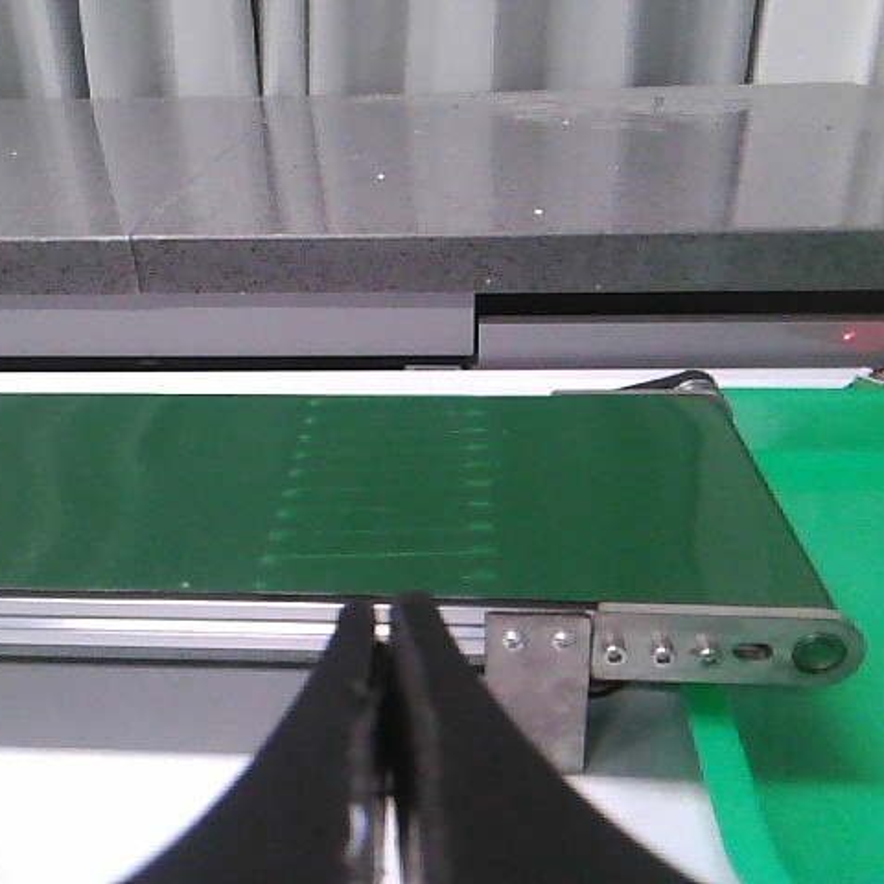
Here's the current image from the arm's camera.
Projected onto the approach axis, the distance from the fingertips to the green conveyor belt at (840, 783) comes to 15.1 centimetres.
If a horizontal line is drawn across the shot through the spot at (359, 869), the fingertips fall above it.
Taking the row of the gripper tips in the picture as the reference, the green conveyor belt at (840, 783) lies below it.
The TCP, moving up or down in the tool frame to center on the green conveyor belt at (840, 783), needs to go 15.4 centimetres down.
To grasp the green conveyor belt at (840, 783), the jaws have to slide right.
